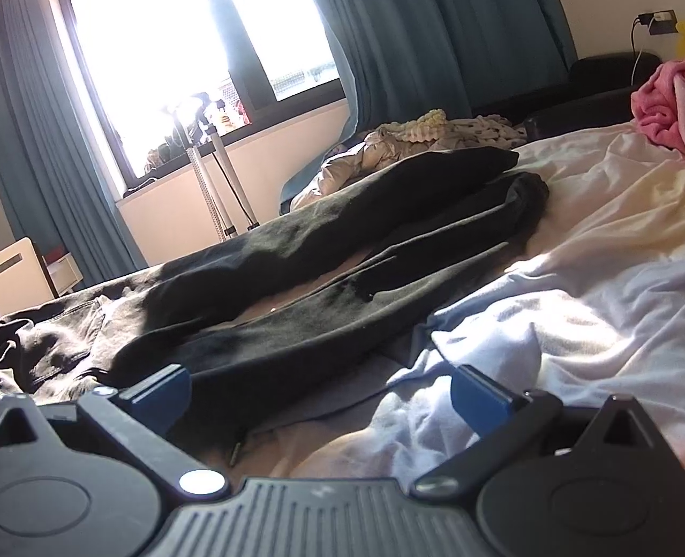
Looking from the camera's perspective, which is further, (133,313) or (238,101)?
(238,101)

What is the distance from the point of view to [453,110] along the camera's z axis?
1.57 metres

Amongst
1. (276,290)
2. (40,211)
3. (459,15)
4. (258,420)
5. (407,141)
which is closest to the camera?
(258,420)

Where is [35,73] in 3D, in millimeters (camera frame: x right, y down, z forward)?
(-1534, -1040, 1365)

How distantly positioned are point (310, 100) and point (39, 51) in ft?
4.79

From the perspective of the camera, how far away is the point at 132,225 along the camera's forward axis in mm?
1783

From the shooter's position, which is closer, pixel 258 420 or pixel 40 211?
pixel 258 420

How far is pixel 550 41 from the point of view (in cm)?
147.0

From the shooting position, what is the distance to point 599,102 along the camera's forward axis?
36.36 inches

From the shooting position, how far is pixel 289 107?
169.7 cm

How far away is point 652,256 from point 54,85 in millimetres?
2236

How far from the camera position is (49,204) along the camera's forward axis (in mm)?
1621

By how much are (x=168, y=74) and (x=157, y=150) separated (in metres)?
0.40

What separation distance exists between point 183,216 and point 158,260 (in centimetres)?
27.6

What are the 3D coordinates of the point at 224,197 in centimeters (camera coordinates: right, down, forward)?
(-49.0, -33.5, 158.7)

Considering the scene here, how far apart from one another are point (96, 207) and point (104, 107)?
1.857 ft

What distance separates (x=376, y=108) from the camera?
60.51 inches

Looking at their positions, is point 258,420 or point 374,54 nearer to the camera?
point 258,420

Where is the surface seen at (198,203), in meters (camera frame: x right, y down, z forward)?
(-0.664, -0.350, 1.750)

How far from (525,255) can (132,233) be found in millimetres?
1887

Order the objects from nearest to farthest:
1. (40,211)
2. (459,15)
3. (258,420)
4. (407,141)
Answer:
(258,420)
(407,141)
(459,15)
(40,211)

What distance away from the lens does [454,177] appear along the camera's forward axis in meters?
0.54

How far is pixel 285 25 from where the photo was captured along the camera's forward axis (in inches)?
62.78
